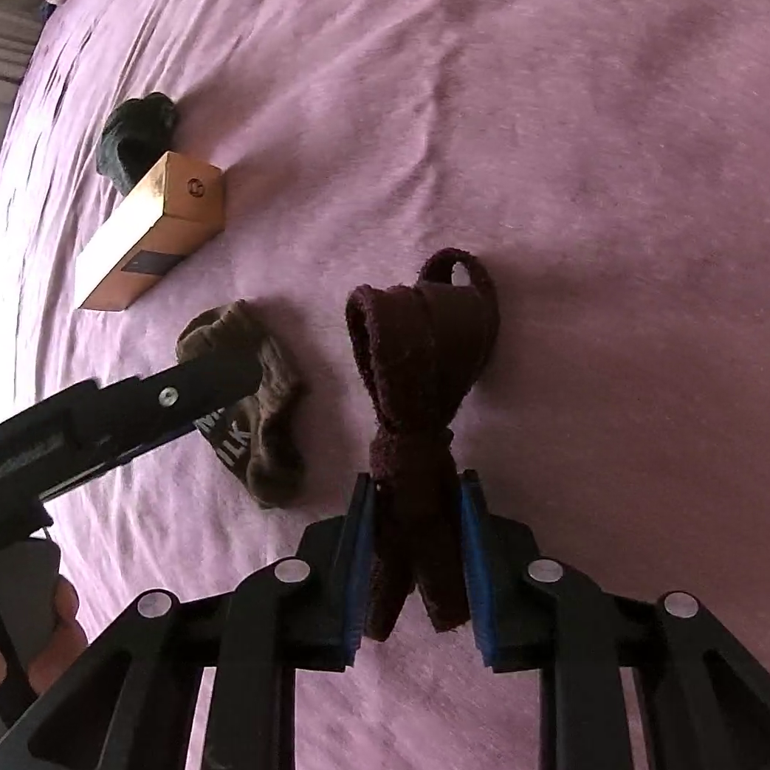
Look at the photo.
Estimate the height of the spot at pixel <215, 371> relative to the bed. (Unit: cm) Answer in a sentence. It's 4.0 cm up.
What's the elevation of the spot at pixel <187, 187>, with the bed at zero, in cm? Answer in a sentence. Its height is 2.0 cm.
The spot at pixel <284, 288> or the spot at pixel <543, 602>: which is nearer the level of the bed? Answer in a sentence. It's the spot at pixel <284, 288>.
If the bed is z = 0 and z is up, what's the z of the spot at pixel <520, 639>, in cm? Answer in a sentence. It's 6.4 cm up.
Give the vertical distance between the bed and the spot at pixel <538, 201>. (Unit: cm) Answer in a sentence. It's 0.0 cm up.
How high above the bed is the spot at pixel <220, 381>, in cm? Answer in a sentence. It's 3.8 cm up.
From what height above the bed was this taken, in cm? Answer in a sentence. It's 12.7 cm up.
